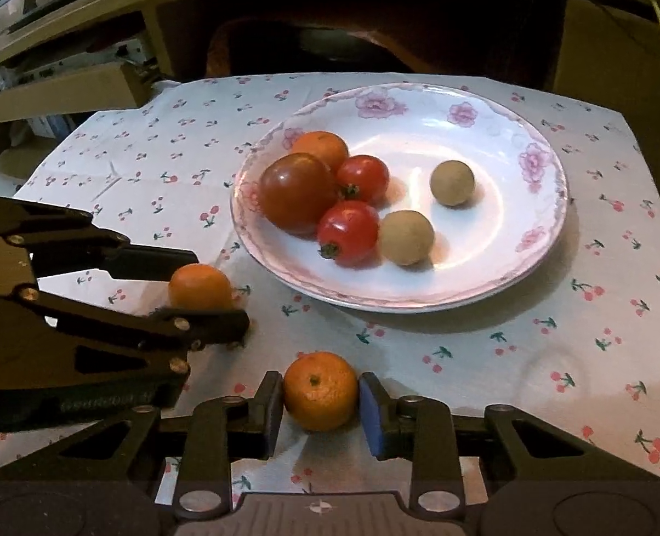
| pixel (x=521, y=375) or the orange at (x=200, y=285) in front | pixel (x=521, y=375) |
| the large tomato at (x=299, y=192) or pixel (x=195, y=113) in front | the large tomato at (x=299, y=192) |
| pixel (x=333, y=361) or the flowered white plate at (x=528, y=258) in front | pixel (x=333, y=361) |
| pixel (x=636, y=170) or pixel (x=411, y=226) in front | pixel (x=411, y=226) |
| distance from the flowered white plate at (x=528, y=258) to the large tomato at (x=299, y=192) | 4.5 inches |
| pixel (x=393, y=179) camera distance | 9.6 inches |
